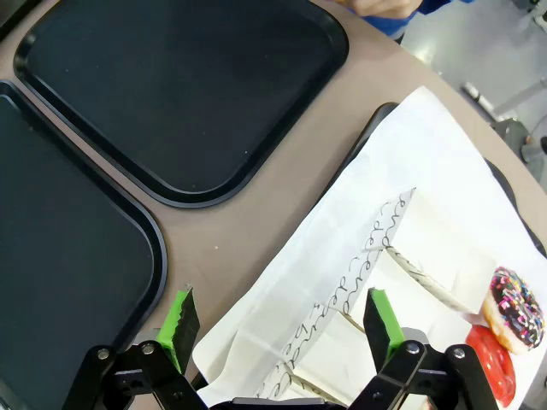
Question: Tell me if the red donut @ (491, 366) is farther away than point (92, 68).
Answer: no

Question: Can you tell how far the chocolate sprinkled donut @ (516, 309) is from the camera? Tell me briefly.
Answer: It's about 20.5 centimetres away.

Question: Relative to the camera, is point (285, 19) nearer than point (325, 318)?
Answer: no

